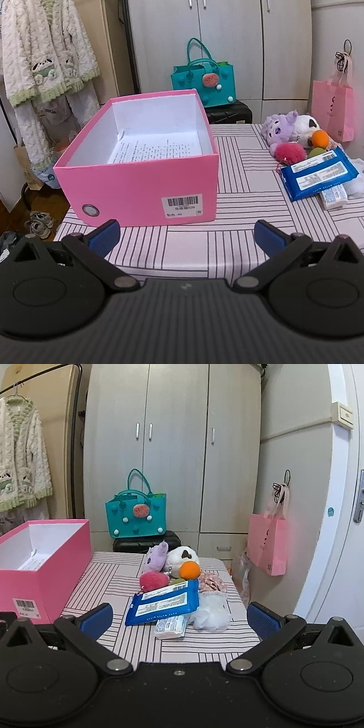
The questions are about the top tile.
Question: How far would I have to move to get from the open box @ (139, 179) to the white plush @ (305, 123) in a straight line? Answer in a sentence.
Answer: The real-world distance between the open box @ (139, 179) and the white plush @ (305, 123) is approximately 367 mm.

Question: Is it the purple plush @ (279, 130) or the orange ball @ (319, 139) that's farther from the camera? Answer in a sentence.
Answer: Of the two, the purple plush @ (279, 130) and the orange ball @ (319, 139), the farther is the purple plush.

Question: how far away is the white plush @ (305, 123) from the camera in this shot
Answer in a sentence.
Answer: From the lens, the white plush @ (305, 123) is about 379 mm away.

